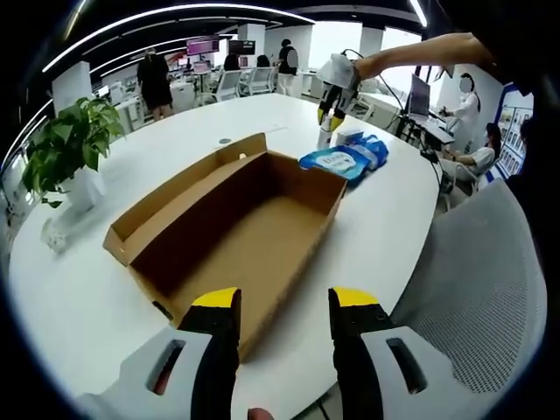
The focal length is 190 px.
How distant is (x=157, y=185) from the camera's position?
0.38m

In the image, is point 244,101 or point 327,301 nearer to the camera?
point 327,301

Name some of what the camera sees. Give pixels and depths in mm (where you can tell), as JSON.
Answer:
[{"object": "blue wipes pack", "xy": [338, 159], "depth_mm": 430}, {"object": "white table", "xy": [87, 297]}, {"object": "box", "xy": [236, 232], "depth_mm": 302}, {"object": "plant", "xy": [66, 150]}]

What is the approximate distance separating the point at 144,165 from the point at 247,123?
412 millimetres

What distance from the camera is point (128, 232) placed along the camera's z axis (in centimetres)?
24.6

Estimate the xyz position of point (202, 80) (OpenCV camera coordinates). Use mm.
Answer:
(-1608, -2436, 2638)

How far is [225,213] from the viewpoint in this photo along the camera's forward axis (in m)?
0.29

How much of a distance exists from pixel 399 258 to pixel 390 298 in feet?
0.27

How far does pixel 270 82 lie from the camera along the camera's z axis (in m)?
2.91

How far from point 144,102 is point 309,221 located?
9.955 feet

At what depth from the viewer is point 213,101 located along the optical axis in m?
2.18

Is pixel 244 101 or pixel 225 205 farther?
pixel 244 101

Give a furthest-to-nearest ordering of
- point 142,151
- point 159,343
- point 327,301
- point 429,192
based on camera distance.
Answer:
point 142,151
point 429,192
point 327,301
point 159,343

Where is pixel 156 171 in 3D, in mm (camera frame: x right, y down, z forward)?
(-368, -106, 419)

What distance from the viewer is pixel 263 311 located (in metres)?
0.21

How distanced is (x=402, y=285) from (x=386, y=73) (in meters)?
5.23

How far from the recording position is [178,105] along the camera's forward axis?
7.398ft

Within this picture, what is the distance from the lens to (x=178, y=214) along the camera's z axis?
211 millimetres
